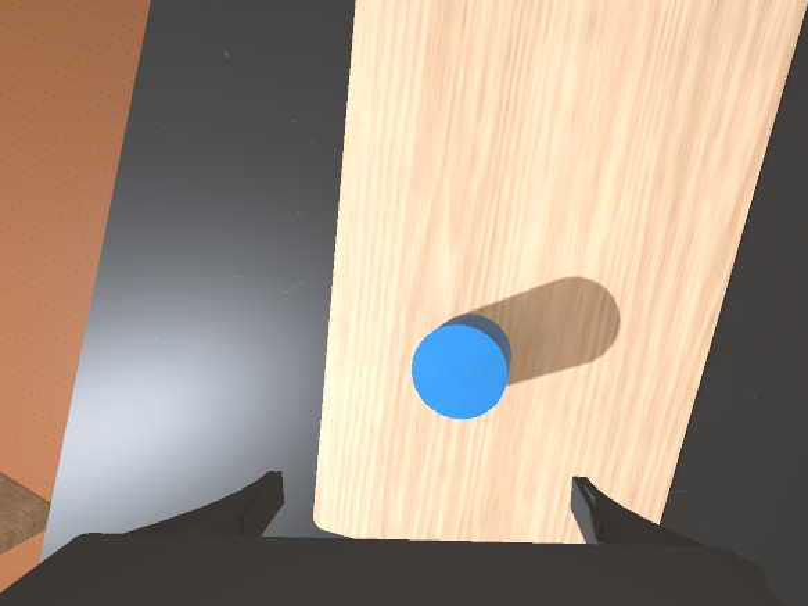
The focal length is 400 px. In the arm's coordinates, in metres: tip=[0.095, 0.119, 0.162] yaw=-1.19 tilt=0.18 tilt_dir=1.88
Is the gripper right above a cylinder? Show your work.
Cylinder: at (462, 366)
Going straight down, the gripper lands at: (470, 393)
Error right in the picture ≈ -0.004 m
Error up in the picture ≈ 0.016 m
Picture right, in the arm's axes = (cos(yaw), sin(yaw)) = (cos(-1.19), sin(-1.19)) = (0.372, -0.928)
Picture up, in the arm's axes = (-sin(yaw), cos(yaw)) = (0.928, 0.372)
Move = error right · picture right + error up · picture up = -0.004 · (0.372, -0.928) + 0.016 · (0.928, 0.372) = (0.013, 0.010) m
Target = tip + move = (0.095, 0.119) + (0.013, 0.010) = (0.108, 0.129) m
Length of the move = √(0.013² + 0.010²) = 0.016 m
Lined up (within 0.02 m)? 0.016 < 0.02, so yes
